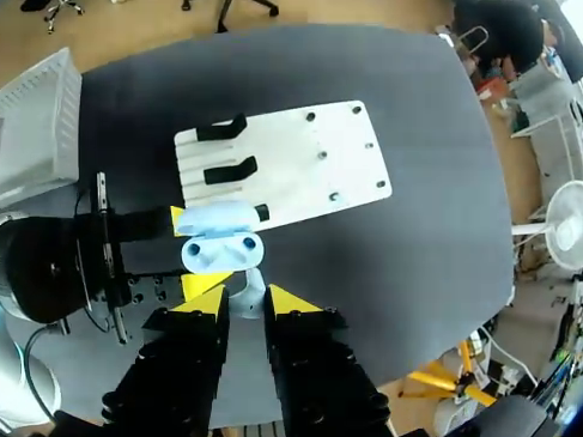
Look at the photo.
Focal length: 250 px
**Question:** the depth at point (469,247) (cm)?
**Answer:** Depth: 40.7 cm.

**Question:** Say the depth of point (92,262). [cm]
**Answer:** About 13.9 cm from the camera.

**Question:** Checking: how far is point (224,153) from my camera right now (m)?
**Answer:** Its depth is about 0.328 m.

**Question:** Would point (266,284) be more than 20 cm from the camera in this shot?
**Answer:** yes

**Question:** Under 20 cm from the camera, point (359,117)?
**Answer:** no

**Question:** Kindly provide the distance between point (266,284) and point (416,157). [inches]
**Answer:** I'd say 12.5 in.

